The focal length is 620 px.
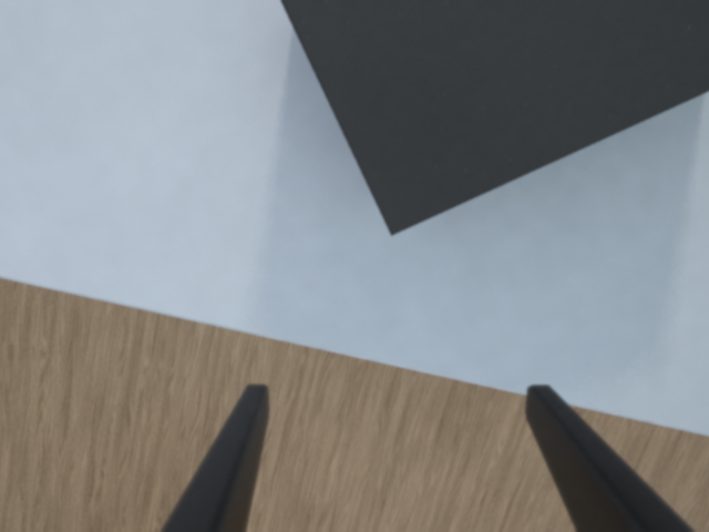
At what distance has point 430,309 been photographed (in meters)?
0.28

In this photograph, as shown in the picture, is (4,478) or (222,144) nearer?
(222,144)

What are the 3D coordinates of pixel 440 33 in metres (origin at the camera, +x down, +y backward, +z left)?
(-0.073, -0.196, -0.027)

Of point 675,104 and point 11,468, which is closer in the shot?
point 675,104

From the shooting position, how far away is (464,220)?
273 millimetres

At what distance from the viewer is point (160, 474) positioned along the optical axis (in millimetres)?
1107

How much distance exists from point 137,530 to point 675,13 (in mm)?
1212

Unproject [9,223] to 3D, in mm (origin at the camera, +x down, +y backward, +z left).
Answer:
(-19, -274, 154)

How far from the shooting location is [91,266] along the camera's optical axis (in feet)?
0.92

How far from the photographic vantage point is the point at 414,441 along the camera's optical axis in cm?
108.3

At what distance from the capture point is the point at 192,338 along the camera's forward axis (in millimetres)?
1029

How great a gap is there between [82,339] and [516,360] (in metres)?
0.91

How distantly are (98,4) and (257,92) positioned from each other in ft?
0.23

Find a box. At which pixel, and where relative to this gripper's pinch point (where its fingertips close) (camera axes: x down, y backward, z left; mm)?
[515, 81], offset (-86, -73, -43)

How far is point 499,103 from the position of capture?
0.20 metres

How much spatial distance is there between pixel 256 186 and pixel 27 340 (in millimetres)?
931

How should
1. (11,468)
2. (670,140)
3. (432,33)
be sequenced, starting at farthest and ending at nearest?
(11,468)
(670,140)
(432,33)

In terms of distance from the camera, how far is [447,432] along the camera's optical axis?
1.08 m
